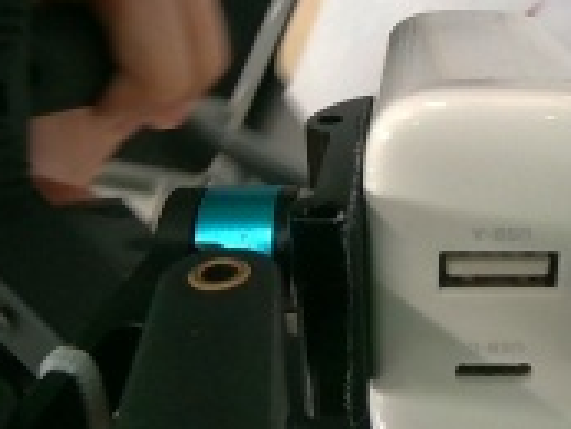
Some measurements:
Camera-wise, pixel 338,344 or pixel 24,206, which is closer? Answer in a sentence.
Between pixel 338,344 and pixel 24,206, the lens is nearest to pixel 338,344.
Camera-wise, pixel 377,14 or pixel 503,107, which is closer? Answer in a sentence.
Between pixel 377,14 and pixel 503,107, the lens is nearest to pixel 503,107.
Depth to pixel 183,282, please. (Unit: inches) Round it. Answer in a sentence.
The estimated depth of pixel 183,282 from the camera is 3 inches.
